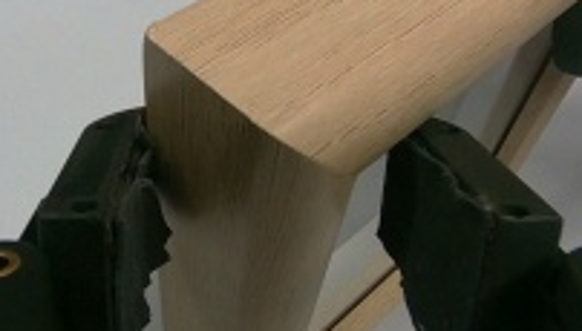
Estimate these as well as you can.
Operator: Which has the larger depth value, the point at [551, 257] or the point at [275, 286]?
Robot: The point at [275, 286]
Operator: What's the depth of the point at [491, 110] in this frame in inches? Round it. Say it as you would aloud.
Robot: Six inches
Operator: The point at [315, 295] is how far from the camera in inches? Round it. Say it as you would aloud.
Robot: Four inches
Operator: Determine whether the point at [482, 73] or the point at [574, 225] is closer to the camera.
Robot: The point at [482, 73]
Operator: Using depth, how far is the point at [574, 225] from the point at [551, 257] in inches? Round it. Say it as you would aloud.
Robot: Seven inches
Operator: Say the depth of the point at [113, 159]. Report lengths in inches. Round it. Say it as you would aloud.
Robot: Three inches
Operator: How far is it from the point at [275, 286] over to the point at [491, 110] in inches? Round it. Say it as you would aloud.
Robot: Three inches
